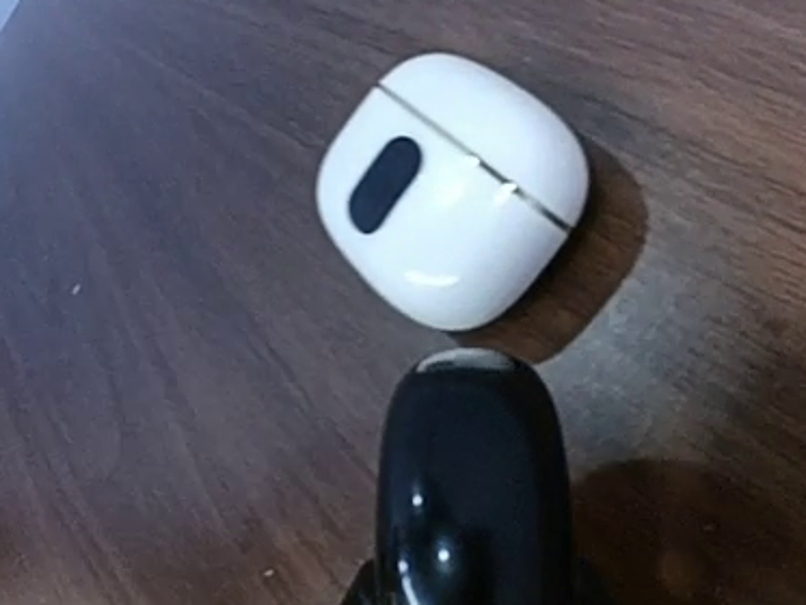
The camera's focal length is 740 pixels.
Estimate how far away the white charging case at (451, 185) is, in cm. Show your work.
Real span ≈ 4.3 cm
Edges: (376, 287), (524, 90)
Span in pixels = √((524 − 376)² + (287 − 90)²) = 246 px
Distance from the camera = focal length × real span / span in pixels = 740 × 4.3 / 246 = 12.9 cm
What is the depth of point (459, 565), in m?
0.07
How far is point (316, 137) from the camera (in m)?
0.18
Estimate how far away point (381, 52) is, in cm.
18.4
